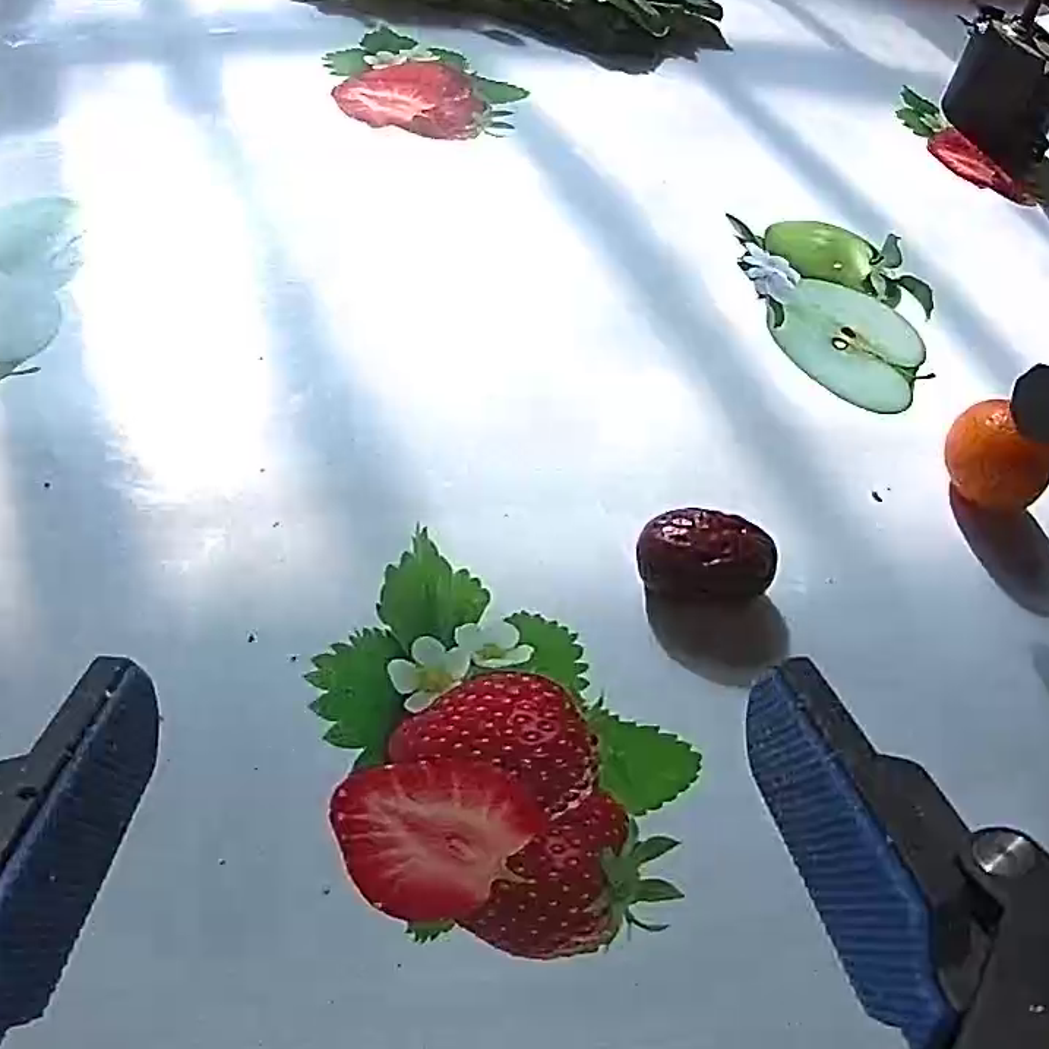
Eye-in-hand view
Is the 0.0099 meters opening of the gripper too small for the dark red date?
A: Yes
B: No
A
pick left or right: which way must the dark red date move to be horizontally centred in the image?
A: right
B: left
B
